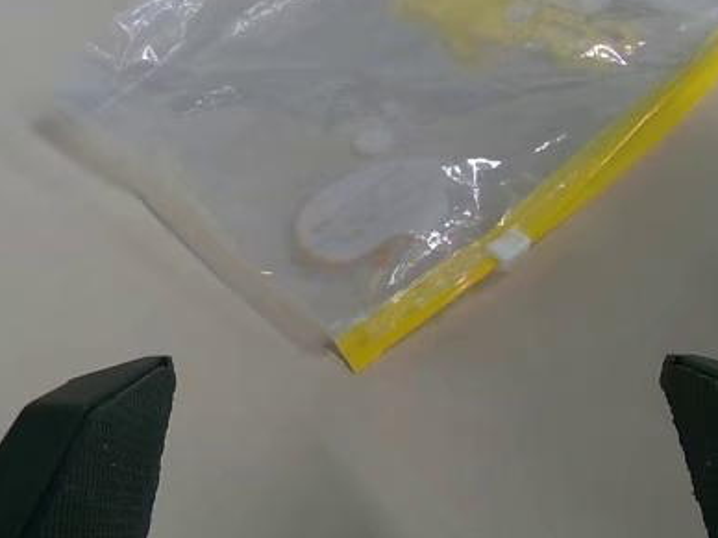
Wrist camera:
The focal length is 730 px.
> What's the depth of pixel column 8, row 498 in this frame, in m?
0.062
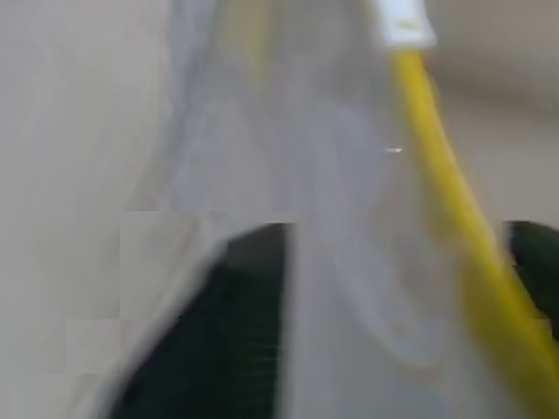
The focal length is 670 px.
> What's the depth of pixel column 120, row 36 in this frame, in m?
0.336
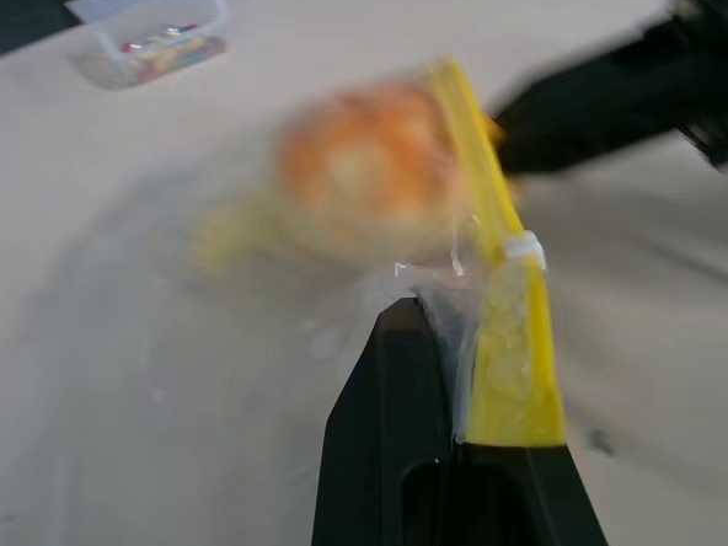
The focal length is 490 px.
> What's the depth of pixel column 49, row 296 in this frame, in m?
0.220
